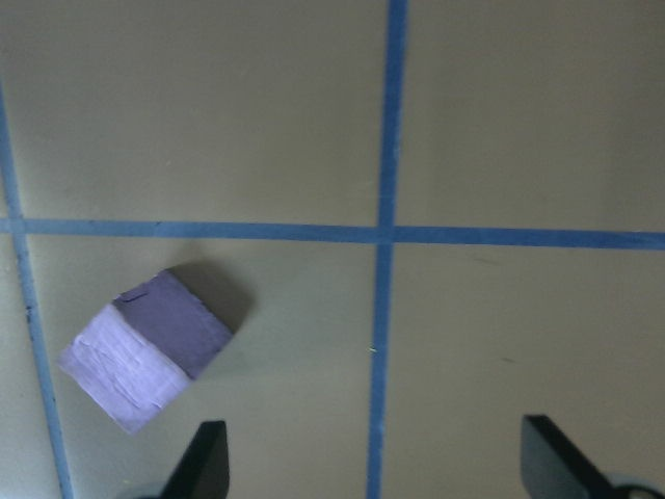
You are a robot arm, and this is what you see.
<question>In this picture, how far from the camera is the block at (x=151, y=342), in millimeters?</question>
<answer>248 mm</answer>
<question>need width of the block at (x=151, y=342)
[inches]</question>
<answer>3.1 in</answer>
